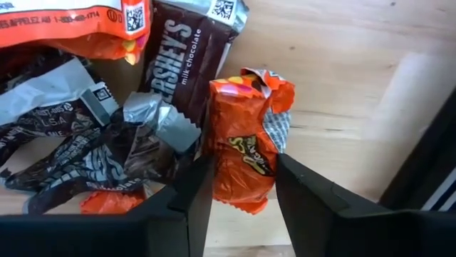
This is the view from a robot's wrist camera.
the orange candy at column 221, row 178 width across: 3.3 centimeters
grip width for the orange-wrapped candy at column 246, row 154: 3.3 centimeters
camera range to the black frame rail: 12.9 centimeters
